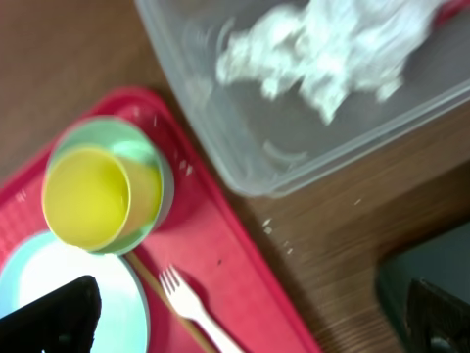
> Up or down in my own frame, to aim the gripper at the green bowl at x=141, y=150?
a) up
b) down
b)
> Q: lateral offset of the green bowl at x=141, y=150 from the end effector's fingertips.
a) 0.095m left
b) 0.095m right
a)
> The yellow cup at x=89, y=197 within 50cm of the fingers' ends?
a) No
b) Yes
b)
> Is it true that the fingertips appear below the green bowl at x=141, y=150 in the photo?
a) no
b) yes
b)
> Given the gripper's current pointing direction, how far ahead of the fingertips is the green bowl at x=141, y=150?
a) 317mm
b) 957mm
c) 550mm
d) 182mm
d)
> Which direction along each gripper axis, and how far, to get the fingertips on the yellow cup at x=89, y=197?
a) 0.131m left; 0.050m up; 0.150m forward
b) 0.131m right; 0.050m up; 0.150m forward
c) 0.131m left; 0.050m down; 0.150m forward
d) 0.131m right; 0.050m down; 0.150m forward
c)
